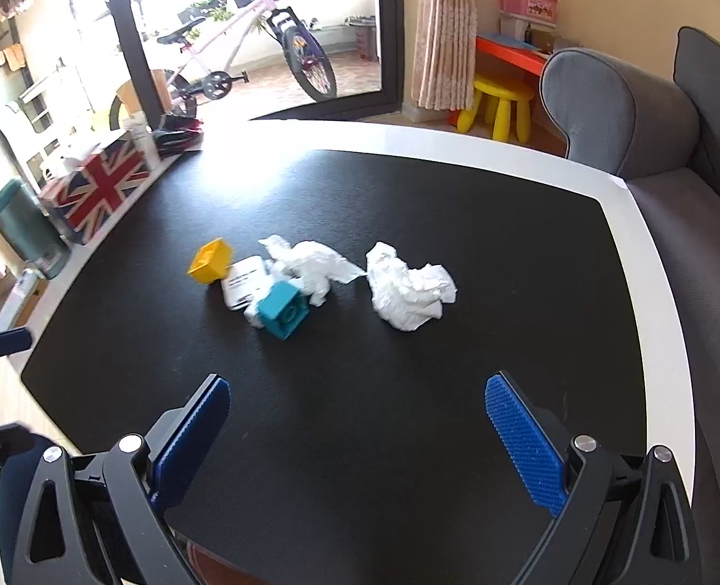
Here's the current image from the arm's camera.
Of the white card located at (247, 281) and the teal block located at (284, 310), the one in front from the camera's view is the teal block.
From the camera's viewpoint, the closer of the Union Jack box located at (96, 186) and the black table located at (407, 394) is the black table.
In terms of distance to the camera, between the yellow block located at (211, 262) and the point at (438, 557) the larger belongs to the yellow block located at (211, 262).
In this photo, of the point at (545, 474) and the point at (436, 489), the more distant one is the point at (436, 489).
